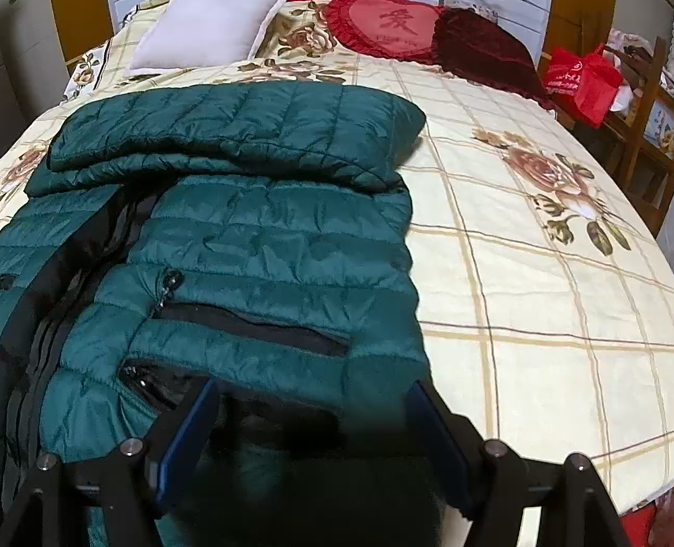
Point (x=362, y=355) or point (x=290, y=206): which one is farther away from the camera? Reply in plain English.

Between point (x=362, y=355) and point (x=290, y=206), the greater distance from the camera belongs to point (x=290, y=206).

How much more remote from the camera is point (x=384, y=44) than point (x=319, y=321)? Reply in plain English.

Point (x=384, y=44) sits deeper in the scene than point (x=319, y=321), by 68.7 cm.

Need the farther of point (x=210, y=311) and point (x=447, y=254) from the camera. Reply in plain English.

Measured from the camera, the farther of point (x=210, y=311) and point (x=447, y=254) is point (x=447, y=254).

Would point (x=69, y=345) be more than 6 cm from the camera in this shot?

Yep.

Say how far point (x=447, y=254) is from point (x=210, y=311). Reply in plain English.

The distance from point (x=447, y=254) to point (x=210, y=311) is 17.6 cm.

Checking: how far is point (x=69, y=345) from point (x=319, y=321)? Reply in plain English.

Taking depth into account, point (x=69, y=345) and point (x=319, y=321) are 14.1 cm apart.

